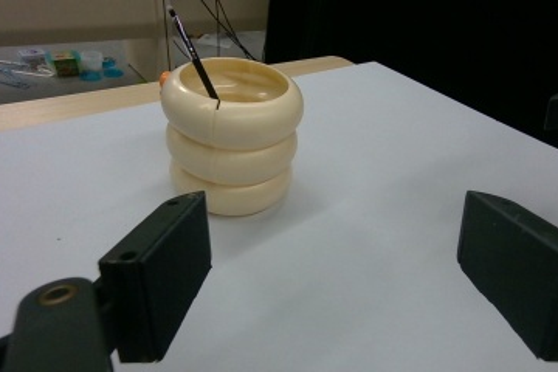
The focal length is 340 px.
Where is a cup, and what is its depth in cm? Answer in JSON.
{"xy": [231, 135], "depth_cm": 21.7}
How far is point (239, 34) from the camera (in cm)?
205.1
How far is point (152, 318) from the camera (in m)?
0.07
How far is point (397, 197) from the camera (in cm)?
33.2
